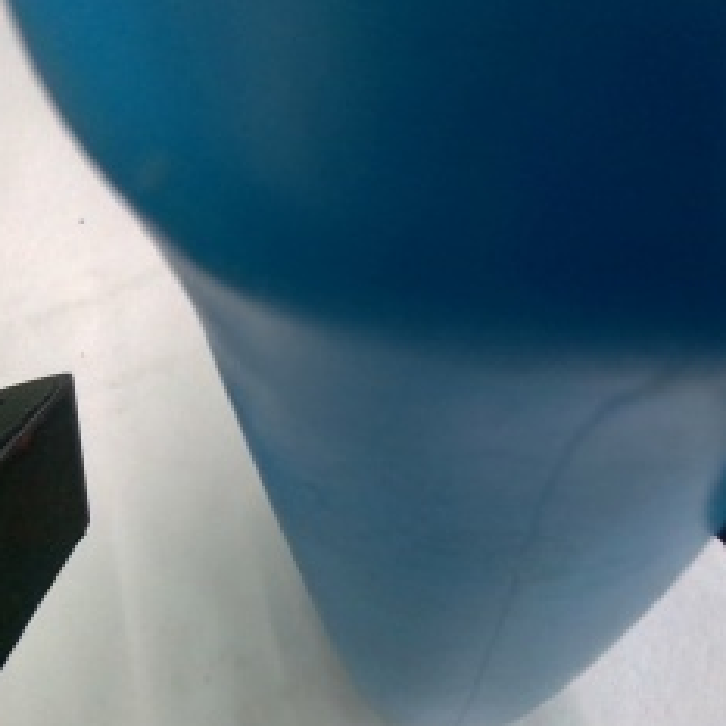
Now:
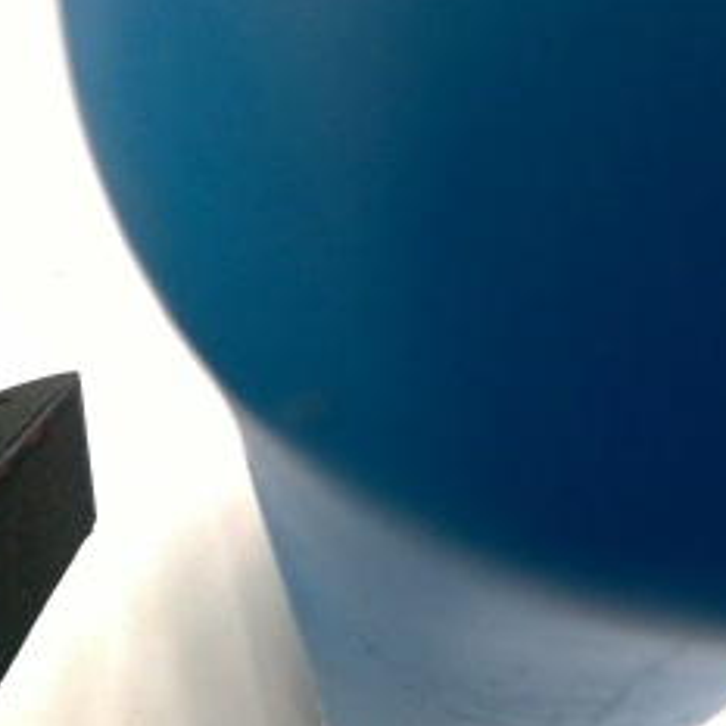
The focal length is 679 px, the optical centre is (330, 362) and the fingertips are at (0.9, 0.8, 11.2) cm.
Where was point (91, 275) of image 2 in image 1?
[112, 225]
